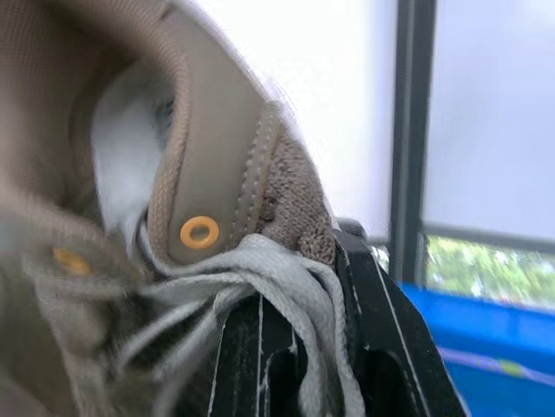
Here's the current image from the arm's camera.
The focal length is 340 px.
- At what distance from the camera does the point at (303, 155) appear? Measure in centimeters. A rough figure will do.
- ~8 centimeters
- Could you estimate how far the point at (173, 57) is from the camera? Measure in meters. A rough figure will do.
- ~0.08 meters
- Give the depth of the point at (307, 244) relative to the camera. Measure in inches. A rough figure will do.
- ~3 inches
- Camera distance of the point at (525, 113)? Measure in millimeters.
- ~562 millimeters
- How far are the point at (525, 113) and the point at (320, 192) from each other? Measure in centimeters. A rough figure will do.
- ~65 centimeters
